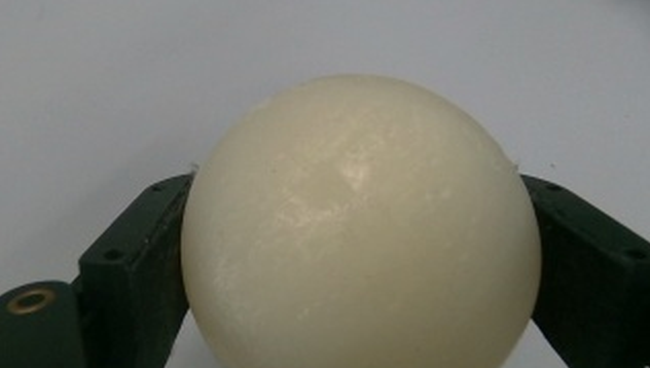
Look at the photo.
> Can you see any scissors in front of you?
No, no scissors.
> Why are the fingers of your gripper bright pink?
They aren't bright pink; they are a very dark green or black.
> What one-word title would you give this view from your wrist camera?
Ball
> Of the two, the spot at [243, 85] and the spot at [546, 9], which is closest to the camera?
It looks like the spot at [243, 85] is nearer.
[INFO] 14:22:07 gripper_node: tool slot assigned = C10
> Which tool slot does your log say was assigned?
Slot C10
> If I'm looking through this camera, how far away is the cream-coloured ball seen at [360, 247]?
Maybe 6.8 centimeters.
> How far do you reckon the spot at [356, 305] is from the spot at [422, 295]?
1.0 centimeters or so.
> How much distance separates the camera from the spot at [340, 62]?
18.9 centimeters or so.
